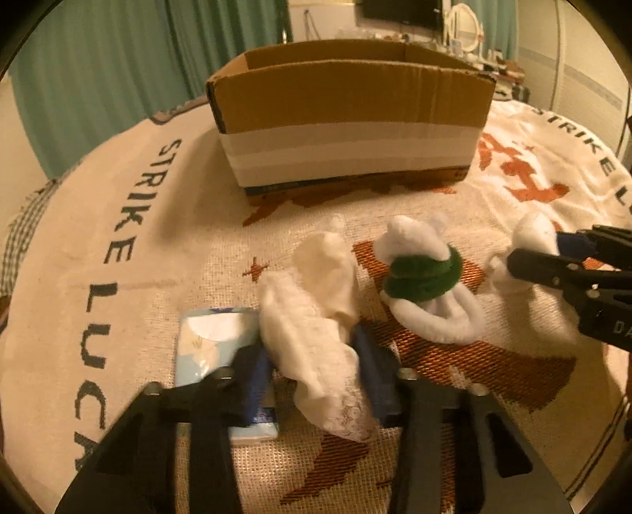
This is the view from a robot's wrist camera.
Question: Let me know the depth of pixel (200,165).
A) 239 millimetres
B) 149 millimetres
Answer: A

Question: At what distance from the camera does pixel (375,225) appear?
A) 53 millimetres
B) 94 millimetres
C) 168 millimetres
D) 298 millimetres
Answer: C

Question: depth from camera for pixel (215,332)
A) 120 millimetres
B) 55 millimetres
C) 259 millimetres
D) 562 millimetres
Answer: A

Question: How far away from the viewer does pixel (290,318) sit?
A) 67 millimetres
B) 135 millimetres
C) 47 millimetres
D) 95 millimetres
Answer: D

